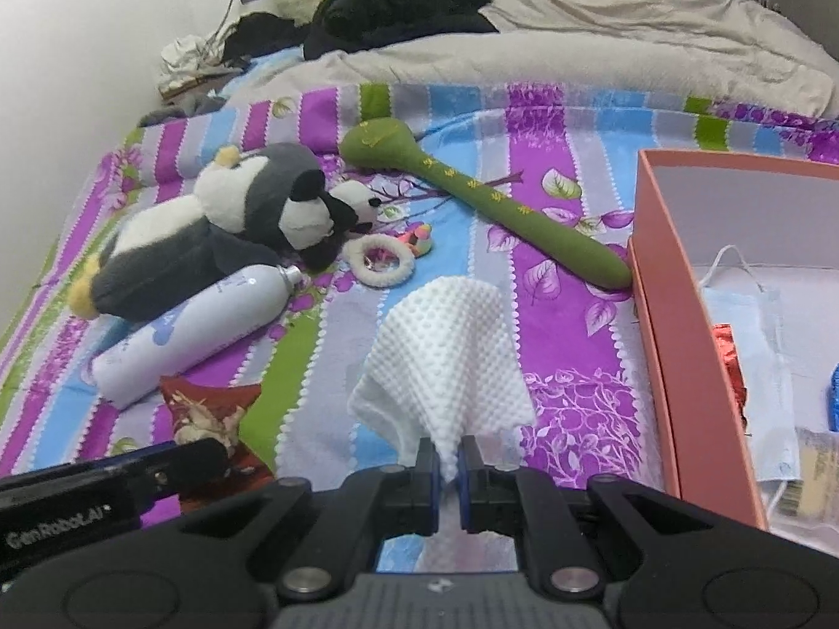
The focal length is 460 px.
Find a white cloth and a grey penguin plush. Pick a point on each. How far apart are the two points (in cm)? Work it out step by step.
White cloth: pixel (443, 376), depth ≈ 14.7 cm
Grey penguin plush: pixel (262, 206), depth ≈ 43.7 cm
Difference across the image ≈ 23.9 cm
Depth difference = 43.7 − 14.7 = 29.0 cm
Distance = √(difference across the image² + depth difference²) = √(23.9² + 29.0²) = 37.6 cm
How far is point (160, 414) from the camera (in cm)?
35.9
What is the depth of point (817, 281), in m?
0.335
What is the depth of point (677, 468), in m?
0.231
